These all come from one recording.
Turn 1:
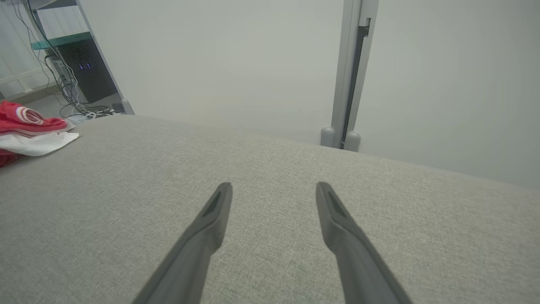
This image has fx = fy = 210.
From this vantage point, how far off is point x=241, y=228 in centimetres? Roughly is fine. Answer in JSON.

{"answer_cm": 19}

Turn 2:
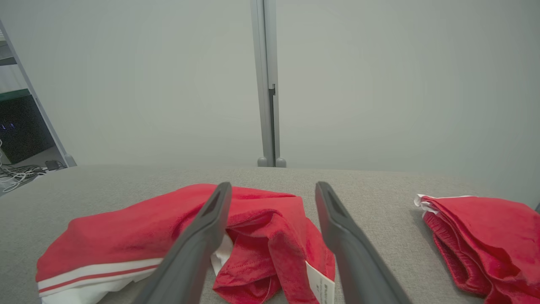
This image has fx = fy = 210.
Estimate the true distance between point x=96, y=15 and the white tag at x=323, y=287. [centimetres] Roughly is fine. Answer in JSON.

{"answer_cm": 99}

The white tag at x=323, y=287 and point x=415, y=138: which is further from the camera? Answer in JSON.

{"answer": "point x=415, y=138"}

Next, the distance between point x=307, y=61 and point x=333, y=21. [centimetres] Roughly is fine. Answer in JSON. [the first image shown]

{"answer_cm": 10}

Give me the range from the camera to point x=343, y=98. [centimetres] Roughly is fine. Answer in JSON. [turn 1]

{"answer_cm": 55}

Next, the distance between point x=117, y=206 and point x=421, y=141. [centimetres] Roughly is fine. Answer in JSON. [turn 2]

{"answer_cm": 84}

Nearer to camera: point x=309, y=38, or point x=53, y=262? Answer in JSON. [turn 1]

{"answer": "point x=53, y=262"}

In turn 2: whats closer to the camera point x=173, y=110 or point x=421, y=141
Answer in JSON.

{"answer": "point x=421, y=141"}

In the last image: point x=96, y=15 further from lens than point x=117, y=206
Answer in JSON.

{"answer": true}

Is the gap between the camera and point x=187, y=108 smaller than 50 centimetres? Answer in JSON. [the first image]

{"answer": false}

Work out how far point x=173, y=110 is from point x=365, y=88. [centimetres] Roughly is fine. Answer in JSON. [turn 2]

{"answer_cm": 67}

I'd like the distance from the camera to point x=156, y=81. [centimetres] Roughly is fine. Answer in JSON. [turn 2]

{"answer_cm": 74}

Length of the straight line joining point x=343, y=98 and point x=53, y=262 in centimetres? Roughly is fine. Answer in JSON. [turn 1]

{"answer_cm": 61}

